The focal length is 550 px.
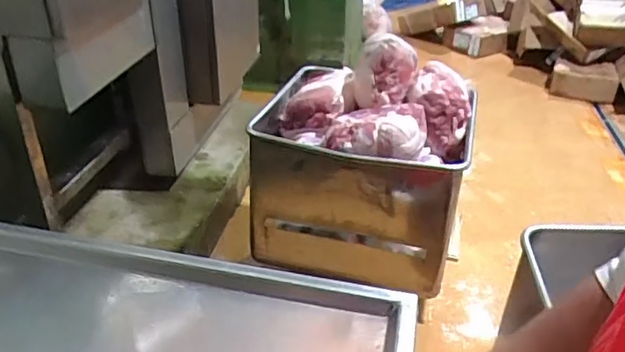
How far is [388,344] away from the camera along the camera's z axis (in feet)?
2.65

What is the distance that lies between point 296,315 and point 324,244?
0.83 m

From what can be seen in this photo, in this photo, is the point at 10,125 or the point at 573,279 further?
the point at 10,125

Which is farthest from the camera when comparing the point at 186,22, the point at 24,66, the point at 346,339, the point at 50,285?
the point at 186,22

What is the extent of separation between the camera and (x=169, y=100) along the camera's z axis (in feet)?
7.08

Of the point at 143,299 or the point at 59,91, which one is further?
the point at 59,91

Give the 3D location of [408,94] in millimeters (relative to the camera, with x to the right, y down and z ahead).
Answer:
(303, -259, 1758)

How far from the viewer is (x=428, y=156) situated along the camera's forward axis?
1.74m

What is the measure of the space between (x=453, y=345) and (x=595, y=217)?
1210 millimetres

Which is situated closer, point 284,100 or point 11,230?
point 11,230

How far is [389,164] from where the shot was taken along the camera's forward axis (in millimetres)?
1525

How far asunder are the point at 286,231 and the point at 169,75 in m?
0.76

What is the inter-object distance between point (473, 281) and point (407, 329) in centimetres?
135.7

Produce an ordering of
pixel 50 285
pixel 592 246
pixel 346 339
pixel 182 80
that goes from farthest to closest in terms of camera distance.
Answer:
pixel 182 80 > pixel 592 246 > pixel 50 285 > pixel 346 339

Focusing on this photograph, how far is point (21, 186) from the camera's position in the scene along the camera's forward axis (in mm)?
1574

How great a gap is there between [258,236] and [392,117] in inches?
24.29

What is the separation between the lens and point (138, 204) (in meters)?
2.12

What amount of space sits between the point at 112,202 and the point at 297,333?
1.41m

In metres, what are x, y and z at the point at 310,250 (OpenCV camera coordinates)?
(-0.006, 0.230, 1.718)

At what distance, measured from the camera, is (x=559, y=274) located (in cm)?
124.1

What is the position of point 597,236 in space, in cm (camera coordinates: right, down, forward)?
(63.5, 13.4, 123.7)

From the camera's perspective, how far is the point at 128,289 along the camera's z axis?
887mm

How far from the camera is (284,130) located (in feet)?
6.12
